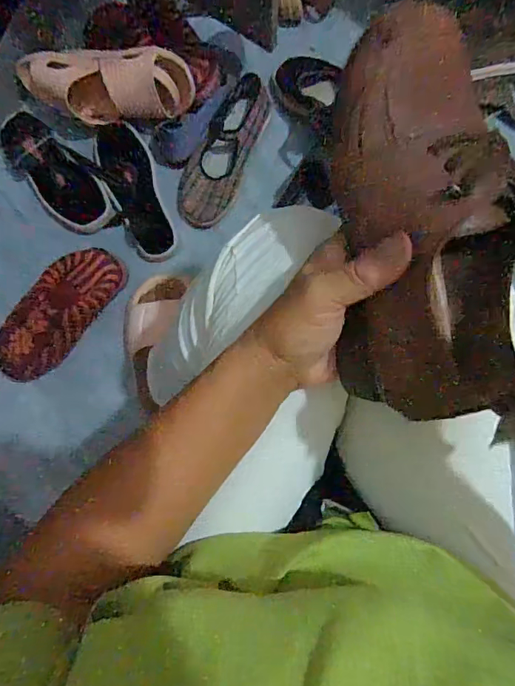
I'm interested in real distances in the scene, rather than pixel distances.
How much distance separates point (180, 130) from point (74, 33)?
0.746 feet

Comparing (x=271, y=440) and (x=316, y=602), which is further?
(x=271, y=440)

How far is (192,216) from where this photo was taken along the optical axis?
0.715 metres

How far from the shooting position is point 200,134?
0.712 meters

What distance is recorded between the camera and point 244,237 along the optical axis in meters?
0.336

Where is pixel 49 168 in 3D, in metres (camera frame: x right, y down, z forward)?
(-0.335, -0.282, 0.733)

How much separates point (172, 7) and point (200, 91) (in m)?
0.136

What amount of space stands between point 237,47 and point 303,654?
77.9cm

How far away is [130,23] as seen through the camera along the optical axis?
28.29 inches

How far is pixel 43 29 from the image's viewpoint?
2.305ft

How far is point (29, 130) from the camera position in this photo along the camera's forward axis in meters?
0.725

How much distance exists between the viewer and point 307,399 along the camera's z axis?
0.318 metres

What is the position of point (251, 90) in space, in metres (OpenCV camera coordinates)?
(-0.009, -0.390, 0.701)

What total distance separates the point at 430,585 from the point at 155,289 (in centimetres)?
55.1

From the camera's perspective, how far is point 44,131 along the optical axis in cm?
72.7

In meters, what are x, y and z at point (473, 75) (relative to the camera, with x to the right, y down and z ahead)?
(0.308, -0.382, 0.650)

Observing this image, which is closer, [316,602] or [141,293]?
[316,602]

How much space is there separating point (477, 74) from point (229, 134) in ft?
1.198

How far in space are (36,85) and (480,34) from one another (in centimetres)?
65.2

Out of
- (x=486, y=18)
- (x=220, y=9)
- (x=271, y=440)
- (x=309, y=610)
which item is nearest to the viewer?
(x=309, y=610)

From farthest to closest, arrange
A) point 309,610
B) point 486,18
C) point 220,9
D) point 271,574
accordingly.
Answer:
point 220,9, point 486,18, point 271,574, point 309,610

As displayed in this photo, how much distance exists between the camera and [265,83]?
70.2 cm
